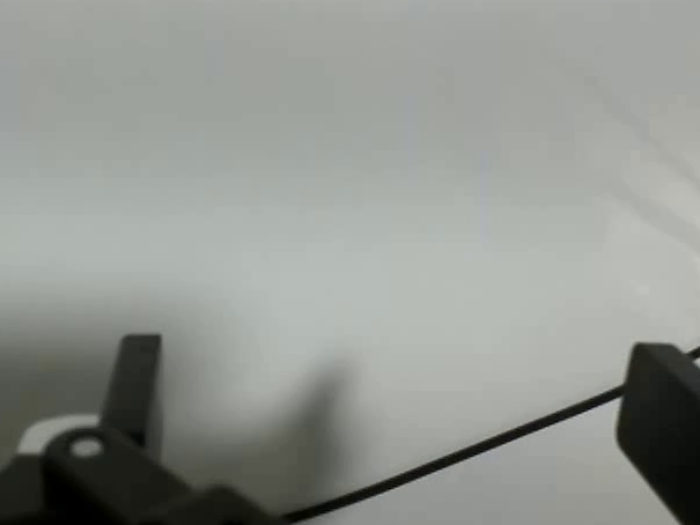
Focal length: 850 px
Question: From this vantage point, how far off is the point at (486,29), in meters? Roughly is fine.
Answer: It's roughly 0.24 meters from the lens.

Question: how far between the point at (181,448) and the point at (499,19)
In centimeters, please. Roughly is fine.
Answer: The distance is about 16 centimeters.

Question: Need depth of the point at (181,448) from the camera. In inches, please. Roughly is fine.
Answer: Approximately 11 inches.

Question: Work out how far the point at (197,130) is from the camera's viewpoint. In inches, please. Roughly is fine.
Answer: Depth: 9 inches.

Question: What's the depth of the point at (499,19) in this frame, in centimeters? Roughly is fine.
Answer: Estimated at 24 centimeters.

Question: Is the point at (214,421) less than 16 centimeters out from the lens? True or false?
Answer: False

